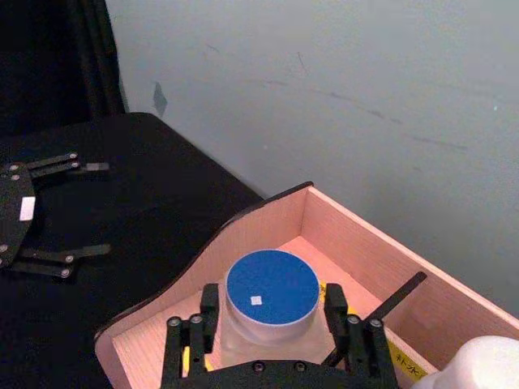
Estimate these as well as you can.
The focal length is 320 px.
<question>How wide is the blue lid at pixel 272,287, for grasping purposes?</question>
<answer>4.2 cm</answer>
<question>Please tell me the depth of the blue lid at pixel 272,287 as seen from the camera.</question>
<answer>14.8 cm</answer>
